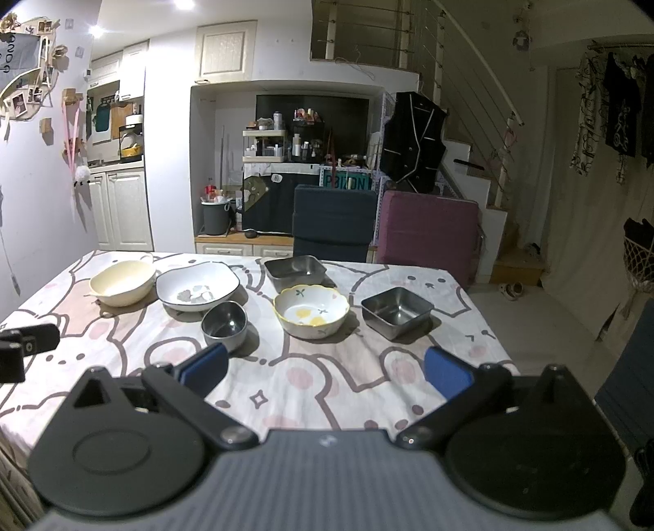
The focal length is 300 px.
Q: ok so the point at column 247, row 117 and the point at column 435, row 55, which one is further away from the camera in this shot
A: The point at column 247, row 117
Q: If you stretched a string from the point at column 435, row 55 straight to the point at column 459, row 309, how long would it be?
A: Approx. 6.8 feet
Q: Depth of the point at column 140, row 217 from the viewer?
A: Approx. 7.5 feet
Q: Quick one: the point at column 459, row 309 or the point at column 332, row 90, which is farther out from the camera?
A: The point at column 332, row 90
